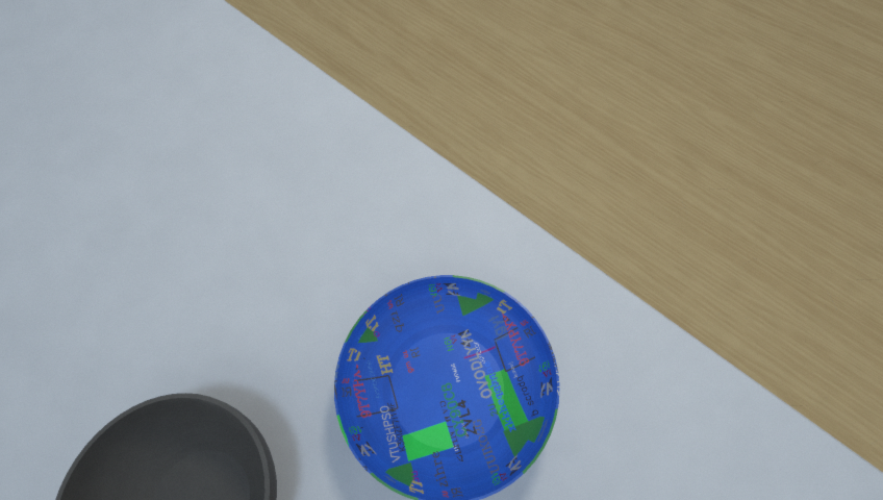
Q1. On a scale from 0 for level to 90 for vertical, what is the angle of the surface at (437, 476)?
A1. 42 deg

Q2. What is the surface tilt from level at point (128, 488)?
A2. 45 deg

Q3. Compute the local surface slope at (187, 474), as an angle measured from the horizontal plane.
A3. 0 deg

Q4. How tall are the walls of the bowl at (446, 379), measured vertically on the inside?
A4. 2.7 centimeters

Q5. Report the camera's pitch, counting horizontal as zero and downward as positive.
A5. 64 deg

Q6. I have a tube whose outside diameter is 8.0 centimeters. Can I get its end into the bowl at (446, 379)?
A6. yes

